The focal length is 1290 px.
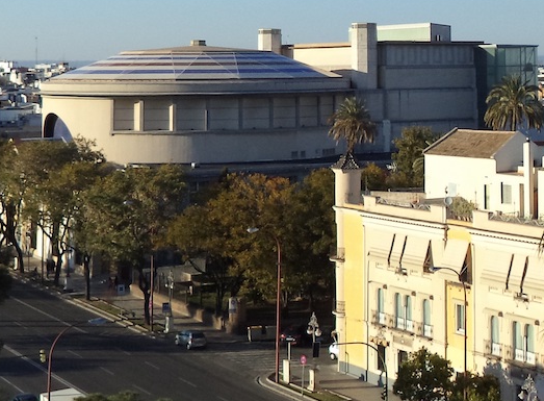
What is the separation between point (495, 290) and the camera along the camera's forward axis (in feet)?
174

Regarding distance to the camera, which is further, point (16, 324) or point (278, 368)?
point (16, 324)

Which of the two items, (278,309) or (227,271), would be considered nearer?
(278,309)

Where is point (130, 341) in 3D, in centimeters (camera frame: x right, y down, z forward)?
(-783, 777, 7138)

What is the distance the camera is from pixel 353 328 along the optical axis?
6259 centimetres

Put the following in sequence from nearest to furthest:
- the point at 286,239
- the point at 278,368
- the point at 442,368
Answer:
the point at 442,368 → the point at 278,368 → the point at 286,239

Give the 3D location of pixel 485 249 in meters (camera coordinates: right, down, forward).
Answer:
(8.84, 2.03, 53.66)

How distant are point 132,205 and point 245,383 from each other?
20.9 metres

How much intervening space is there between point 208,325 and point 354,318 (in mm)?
16033

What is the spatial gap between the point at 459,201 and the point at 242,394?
1396 cm

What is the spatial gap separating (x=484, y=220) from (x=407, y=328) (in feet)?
25.7

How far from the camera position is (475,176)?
64.3 metres

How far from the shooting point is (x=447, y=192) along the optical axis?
66187 millimetres

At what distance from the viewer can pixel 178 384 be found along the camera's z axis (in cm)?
6005

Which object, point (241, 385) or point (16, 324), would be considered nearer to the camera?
point (241, 385)

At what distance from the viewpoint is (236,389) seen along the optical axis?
59.5 meters

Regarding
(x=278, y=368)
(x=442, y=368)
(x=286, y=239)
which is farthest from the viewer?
(x=286, y=239)

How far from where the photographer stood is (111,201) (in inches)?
3088

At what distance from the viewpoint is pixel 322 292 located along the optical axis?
2973 inches

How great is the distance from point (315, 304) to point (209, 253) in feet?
23.1

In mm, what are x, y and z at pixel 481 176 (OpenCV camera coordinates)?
(10301, -1179, 63731)

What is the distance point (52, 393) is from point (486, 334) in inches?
707

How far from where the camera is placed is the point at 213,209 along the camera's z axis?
77.8 meters
